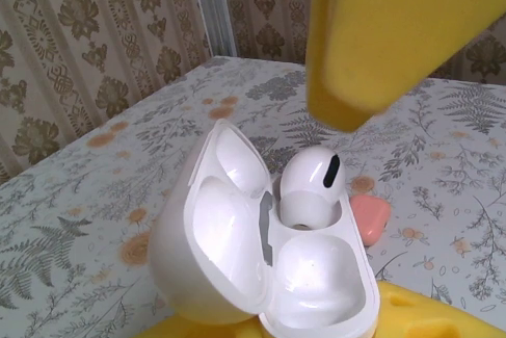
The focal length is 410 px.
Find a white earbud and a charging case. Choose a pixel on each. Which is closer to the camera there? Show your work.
White earbud: pixel (313, 177), depth ≈ 9.3 cm
Charging case: pixel (225, 262), depth ≈ 6.2 cm
Depths: 6.2 < 9.3
Answer: charging case
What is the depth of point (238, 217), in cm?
7.4
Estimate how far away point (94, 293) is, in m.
0.37
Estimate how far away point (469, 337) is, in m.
0.06
